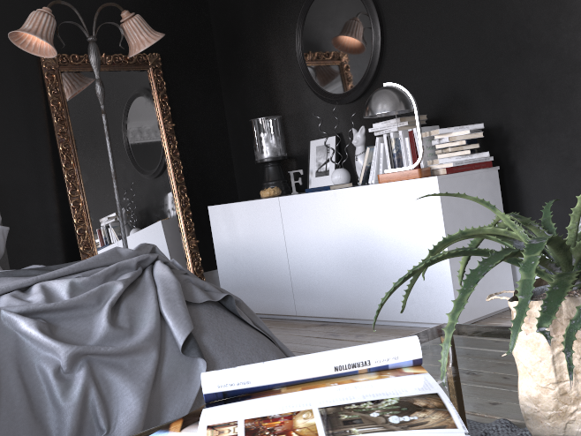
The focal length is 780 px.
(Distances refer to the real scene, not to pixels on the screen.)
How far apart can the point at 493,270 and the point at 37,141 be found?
349 cm

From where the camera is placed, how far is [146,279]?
3.52 metres

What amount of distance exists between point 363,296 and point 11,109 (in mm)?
2946

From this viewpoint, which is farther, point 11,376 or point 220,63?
point 220,63

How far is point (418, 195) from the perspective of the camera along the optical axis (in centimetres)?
442

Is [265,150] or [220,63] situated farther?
[220,63]

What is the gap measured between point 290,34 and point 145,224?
1.88 meters

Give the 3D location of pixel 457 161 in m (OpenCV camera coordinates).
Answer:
(0.98, -0.33, 4.54)

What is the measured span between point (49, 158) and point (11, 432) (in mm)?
3440

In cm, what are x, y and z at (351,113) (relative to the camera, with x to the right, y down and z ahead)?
(45, -77, 570)

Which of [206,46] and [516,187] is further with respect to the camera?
[206,46]

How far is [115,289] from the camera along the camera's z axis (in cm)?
337

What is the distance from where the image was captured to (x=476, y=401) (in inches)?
49.0

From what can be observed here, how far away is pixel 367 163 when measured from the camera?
5134 millimetres

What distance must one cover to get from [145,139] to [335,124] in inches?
62.9

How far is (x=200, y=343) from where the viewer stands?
3384 mm

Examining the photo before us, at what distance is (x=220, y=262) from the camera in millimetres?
6165

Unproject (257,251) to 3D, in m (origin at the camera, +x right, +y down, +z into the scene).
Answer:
(-0.24, 0.25, 5.75)

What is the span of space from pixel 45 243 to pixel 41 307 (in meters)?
2.90

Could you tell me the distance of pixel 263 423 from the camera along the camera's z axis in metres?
0.98

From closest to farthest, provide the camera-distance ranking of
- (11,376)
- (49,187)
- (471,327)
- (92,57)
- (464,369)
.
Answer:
1. (464,369)
2. (471,327)
3. (11,376)
4. (92,57)
5. (49,187)

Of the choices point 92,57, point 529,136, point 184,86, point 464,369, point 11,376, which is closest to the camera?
point 464,369

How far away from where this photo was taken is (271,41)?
632cm
